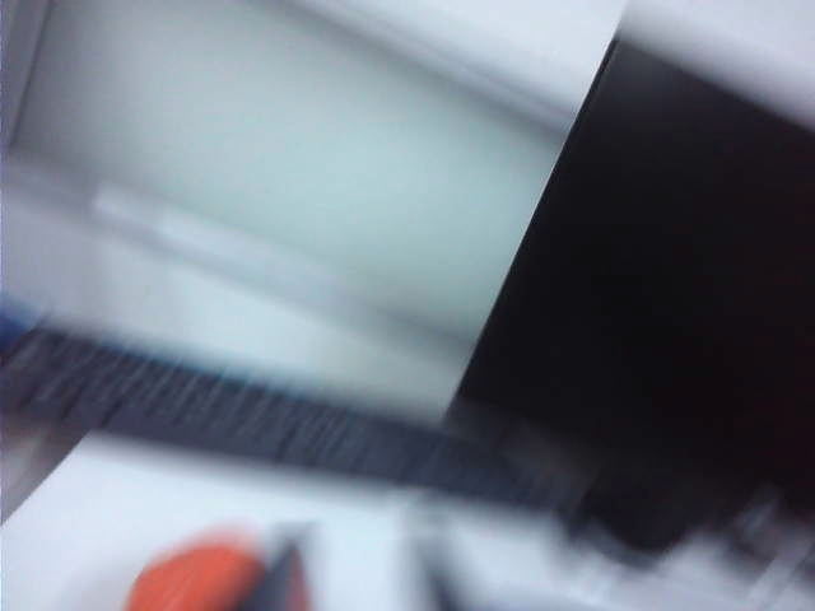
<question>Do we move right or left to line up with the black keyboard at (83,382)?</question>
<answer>left</answer>
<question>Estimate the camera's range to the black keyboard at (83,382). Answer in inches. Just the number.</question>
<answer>15.4</answer>
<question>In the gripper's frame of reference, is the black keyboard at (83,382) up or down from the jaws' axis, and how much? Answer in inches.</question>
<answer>down 6.1</answer>
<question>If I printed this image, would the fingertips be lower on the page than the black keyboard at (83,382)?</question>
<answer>yes</answer>
